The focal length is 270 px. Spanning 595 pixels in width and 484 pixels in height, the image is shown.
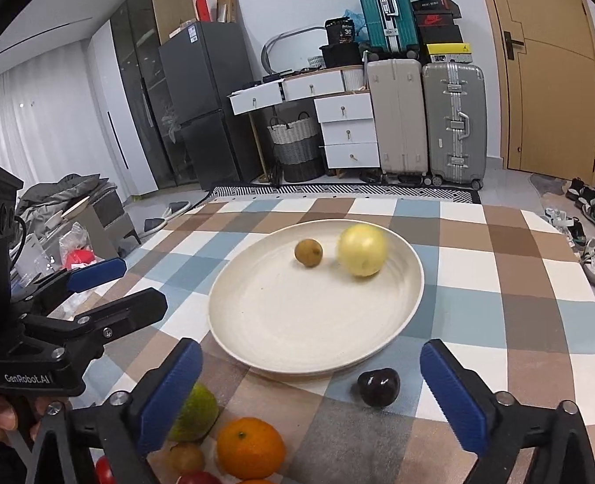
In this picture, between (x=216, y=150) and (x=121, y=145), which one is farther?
(x=121, y=145)

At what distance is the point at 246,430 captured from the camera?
0.394ft

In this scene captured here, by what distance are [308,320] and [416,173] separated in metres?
1.546

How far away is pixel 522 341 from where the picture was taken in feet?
0.469

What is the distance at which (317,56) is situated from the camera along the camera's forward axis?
157.4cm

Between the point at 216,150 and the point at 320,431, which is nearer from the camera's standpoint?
the point at 320,431

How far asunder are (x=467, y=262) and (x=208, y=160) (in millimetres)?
2243

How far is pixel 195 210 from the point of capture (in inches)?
21.81

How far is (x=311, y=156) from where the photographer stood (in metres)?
1.825

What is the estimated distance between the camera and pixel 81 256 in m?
0.626

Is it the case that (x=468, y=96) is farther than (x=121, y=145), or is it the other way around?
(x=121, y=145)

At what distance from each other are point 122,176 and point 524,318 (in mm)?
3963

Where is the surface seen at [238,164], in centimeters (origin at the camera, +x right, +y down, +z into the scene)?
(-47.1, -62.0, 205.2)

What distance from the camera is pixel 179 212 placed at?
1.943m

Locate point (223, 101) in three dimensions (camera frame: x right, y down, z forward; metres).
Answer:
(-0.572, -1.079, 1.800)

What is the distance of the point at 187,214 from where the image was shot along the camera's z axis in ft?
1.806

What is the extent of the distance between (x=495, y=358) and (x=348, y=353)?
0.114 m
